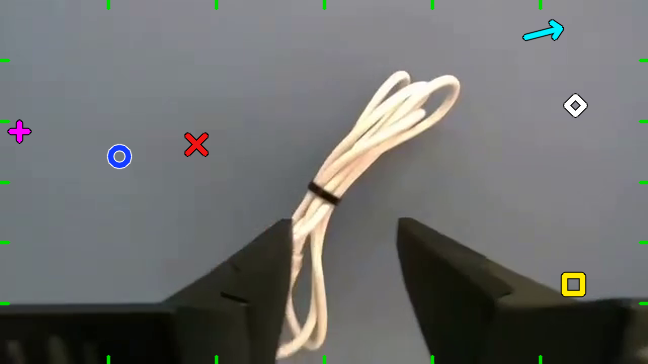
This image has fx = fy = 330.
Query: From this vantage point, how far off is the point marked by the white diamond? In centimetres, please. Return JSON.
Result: {"estimate_cm": 13.9}
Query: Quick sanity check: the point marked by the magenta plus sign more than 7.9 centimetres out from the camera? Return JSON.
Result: {"estimate": true}
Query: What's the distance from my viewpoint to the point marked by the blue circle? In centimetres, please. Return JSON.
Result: {"estimate_cm": 15.3}
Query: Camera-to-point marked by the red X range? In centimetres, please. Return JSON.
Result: {"estimate_cm": 15.1}
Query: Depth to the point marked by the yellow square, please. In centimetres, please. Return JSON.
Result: {"estimate_cm": 14.1}
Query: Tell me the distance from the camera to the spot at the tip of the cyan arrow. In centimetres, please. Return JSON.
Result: {"estimate_cm": 13.9}
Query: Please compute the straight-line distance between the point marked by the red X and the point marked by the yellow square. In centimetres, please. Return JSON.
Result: {"estimate_cm": 17.9}
